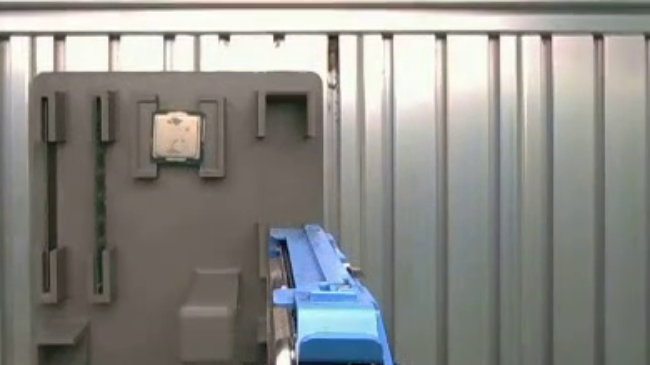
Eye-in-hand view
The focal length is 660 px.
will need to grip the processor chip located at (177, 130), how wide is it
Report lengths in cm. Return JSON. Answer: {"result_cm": 3.3}
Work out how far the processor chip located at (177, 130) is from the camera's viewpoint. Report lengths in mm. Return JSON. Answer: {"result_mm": 461}
